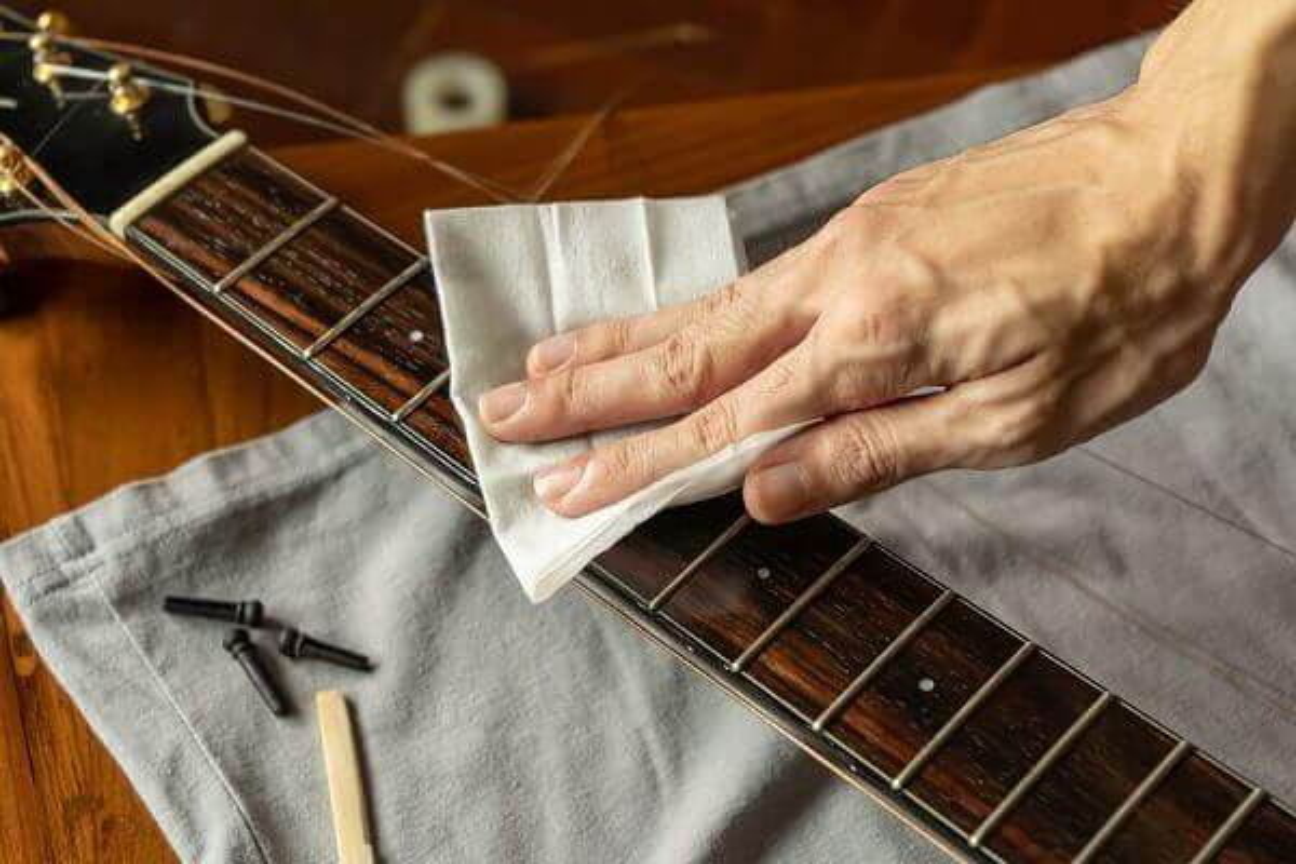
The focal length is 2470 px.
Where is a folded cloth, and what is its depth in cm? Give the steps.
Pixel: (564, 294)
Opposite edges: (547, 597), (582, 204)
Span in the image = sqrt((582 - 547)**2 + (597 - 204)**2) = 395 px
Physical span ~ 10.7 cm
Distance from the camera = focal length * physical span / span in the image = 2470 * 10.7 / 395 = 66.9 cm
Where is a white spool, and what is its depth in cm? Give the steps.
Pixel: (454, 93)
Opposite edges: (402, 100), (506, 87)
Span in the image = sqrt((506 - 402)**2 + (100 - 87)**2) = 105 px
Physical span ~ 4.3 cm
Distance from the camera = focal length * physical span / span in the image = 2470 * 4.3 / 105 = 101.2 cm
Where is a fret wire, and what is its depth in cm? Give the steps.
Pixel: (1040, 770)
Opposite edges: (970, 845), (1109, 694)
Span in the image = sqrt((1109 - 970)**2 + (845 - 694)**2) = 205 px
Physical span ~ 5.1 cm
Distance from the camera = focal length * physical span / span in the image = 2470 * 5.1 / 205 = 61.4 cm
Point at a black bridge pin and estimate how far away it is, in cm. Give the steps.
Pixel: (217, 610)
Opposite edges: (163, 603), (264, 614)
Span in the image = sqrt((264 - 163)**2 + (614 - 603)**2) = 102 px
Physical span ~ 2.9 cm
Distance from the camera = focal length * physical span / span in the image = 2470 * 2.9 / 102 = 70.2 cm
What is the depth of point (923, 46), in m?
1.113
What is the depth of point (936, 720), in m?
0.615
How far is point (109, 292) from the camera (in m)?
0.757
